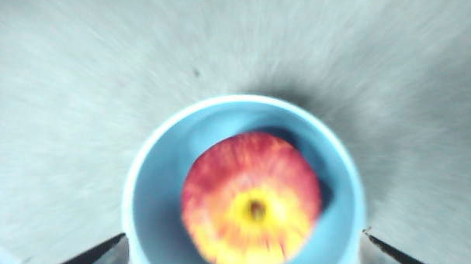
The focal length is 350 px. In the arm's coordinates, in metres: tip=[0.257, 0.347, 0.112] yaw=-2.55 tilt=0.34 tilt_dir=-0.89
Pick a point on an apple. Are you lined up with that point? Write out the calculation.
Apple: pixel (251, 195)
Where the gripper would land: (249, 226)
Error right in the picture: about 0.001 m
Error up in the picture: about 0.015 m
Picture right, in the arm's axes = (cos(yaw), sin(yaw)) = (cos(-2.55), sin(-2.55)) = (-0.830, -0.558)
Picture up, in the arm's axes = (-sin(yaw), cos(yaw)) = (0.558, -0.830)
Move = error right * picture right + error up * picture up = 0.001 * (-0.830, -0.558) + 0.015 * (0.558, -0.830) = (0.008, -0.013) m
New position = tip + move = (0.257, 0.347) + (0.008, -0.013) = (0.265, 0.334) m
Distance to move = sqrt(0.008^2 + (-0.013)^2) = 0.015 m
Lined up (within 0.02 m)? 0.015 < 0.02, so yes
